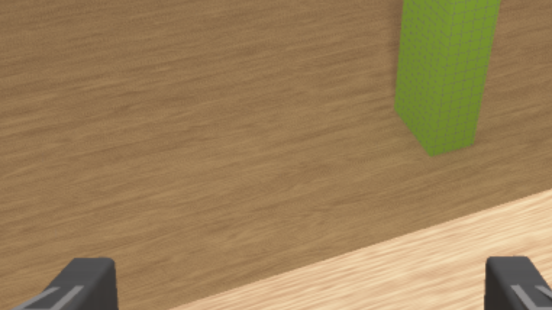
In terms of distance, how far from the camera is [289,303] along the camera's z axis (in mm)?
400

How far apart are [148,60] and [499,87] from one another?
930 millimetres

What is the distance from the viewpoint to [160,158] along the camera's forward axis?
5.546 ft

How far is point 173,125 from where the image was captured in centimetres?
177.7

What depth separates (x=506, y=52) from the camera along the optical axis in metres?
1.953

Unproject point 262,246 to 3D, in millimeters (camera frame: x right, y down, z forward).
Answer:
(-26, 186, 1481)

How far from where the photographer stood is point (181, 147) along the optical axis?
5.634 ft

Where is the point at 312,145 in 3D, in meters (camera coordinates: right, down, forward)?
(0.085, -0.022, 1.703)

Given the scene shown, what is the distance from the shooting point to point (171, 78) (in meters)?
1.917

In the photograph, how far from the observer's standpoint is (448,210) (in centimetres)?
153.1

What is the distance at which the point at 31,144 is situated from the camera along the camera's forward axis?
1746mm

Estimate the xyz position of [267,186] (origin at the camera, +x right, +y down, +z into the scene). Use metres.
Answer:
(-0.018, 0.069, 1.610)

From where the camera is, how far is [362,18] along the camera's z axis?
210.7cm
